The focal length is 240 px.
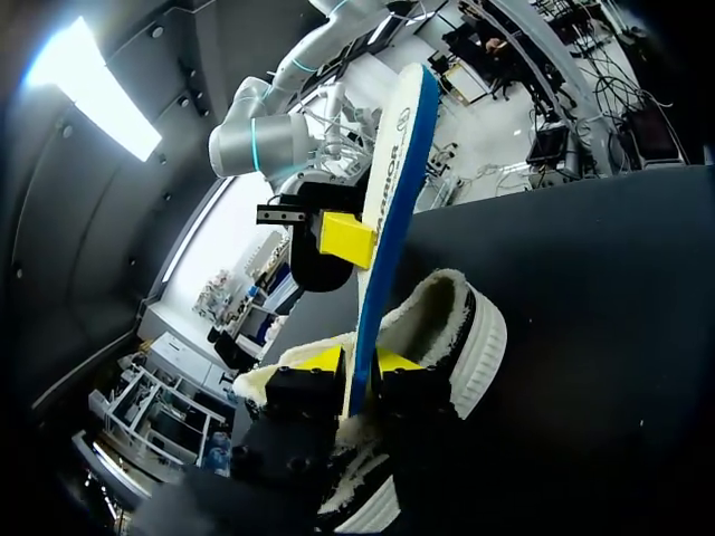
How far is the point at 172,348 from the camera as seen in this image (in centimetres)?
291.6

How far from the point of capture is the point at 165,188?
2.88 metres

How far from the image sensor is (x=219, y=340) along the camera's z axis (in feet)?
9.28

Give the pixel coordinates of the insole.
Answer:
[391, 168]

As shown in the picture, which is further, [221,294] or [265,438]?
[221,294]

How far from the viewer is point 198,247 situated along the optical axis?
3818mm

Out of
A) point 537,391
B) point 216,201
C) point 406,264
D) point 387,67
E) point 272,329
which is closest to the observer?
point 537,391

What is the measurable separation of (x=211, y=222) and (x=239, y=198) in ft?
2.40

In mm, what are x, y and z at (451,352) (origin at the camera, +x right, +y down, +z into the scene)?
(48, 47, 111)

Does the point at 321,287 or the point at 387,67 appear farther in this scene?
the point at 387,67

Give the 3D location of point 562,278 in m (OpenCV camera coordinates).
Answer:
(0.132, 0.010, 0.112)

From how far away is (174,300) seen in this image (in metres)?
3.68

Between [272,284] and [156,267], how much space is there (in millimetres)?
2437

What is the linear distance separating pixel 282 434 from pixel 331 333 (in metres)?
0.30

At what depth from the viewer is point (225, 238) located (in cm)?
401.1

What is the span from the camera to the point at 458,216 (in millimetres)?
260

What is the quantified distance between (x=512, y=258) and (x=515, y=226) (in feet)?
0.12

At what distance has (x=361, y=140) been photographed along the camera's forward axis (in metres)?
1.84
